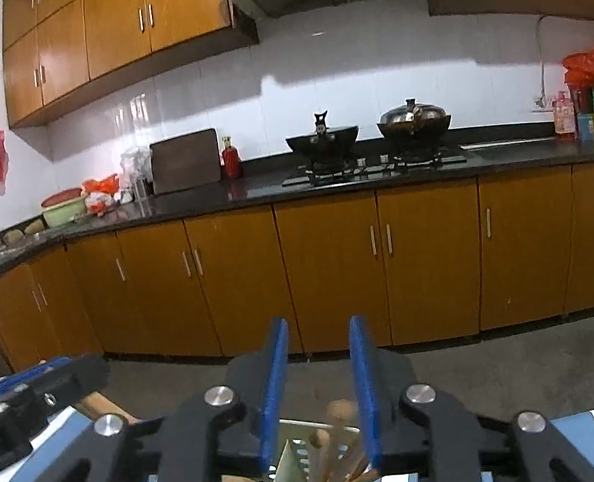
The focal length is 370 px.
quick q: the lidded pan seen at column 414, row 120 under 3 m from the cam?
Yes.
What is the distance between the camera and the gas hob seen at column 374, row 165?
1.40 m.
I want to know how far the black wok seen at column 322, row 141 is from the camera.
1.40 m.
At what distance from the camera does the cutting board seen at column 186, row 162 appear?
1.89 m.
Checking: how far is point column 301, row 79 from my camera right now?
1.71 m.
